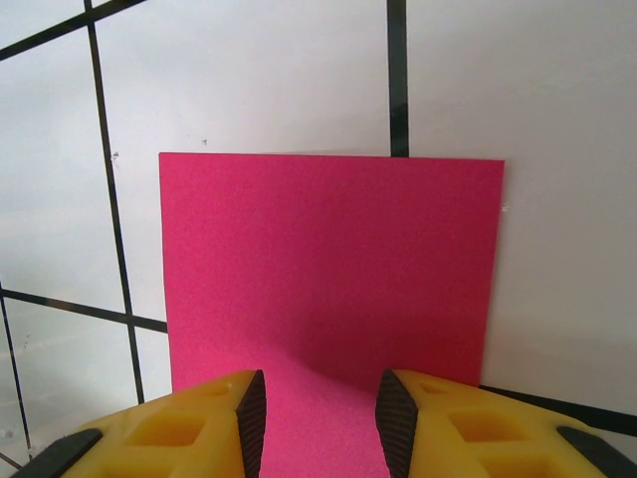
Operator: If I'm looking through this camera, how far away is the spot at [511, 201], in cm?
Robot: Depth: 7.3cm.
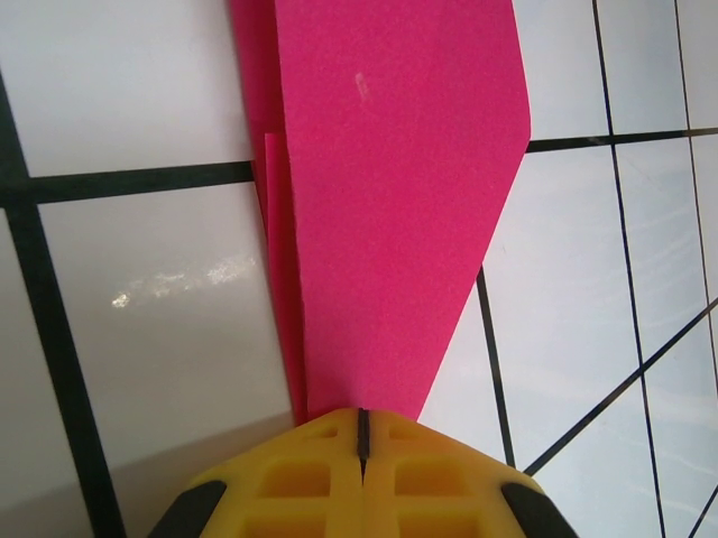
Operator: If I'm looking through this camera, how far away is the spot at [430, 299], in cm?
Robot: Depth: 11.1cm.
